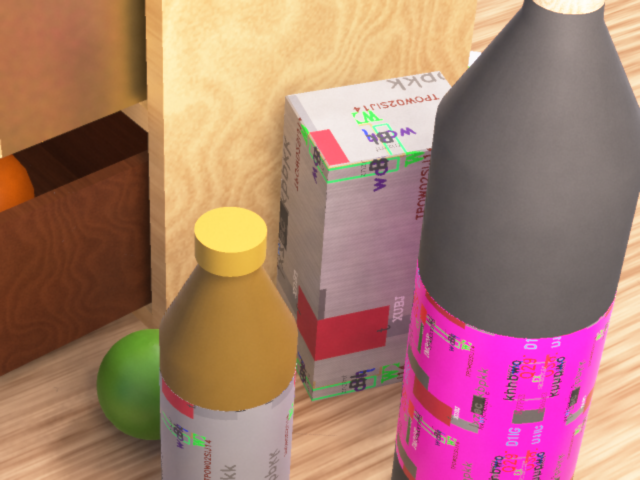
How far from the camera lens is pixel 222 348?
2.125ft

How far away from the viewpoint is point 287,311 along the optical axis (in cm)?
67.1

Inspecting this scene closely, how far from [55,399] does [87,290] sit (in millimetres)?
60

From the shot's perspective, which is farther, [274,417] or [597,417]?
[597,417]

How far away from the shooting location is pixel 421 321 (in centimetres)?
68.0

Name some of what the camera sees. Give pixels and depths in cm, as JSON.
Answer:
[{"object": "box", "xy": [354, 226], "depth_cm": 75.7}]

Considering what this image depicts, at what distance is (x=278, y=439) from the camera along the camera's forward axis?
0.691m

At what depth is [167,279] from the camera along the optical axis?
824 millimetres

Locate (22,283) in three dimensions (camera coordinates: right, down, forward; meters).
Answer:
(-0.151, 0.022, 0.785)

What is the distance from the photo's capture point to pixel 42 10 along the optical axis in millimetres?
700

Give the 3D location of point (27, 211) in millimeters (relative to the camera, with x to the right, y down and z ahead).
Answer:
(-144, -14, 762)

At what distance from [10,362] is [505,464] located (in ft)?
0.900

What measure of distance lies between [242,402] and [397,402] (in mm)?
186

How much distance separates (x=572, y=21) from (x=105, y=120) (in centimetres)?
37.1

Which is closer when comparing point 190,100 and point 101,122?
point 190,100

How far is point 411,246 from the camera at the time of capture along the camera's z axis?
0.779 metres

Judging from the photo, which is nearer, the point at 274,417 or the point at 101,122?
the point at 274,417

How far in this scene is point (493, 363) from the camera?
0.658 m
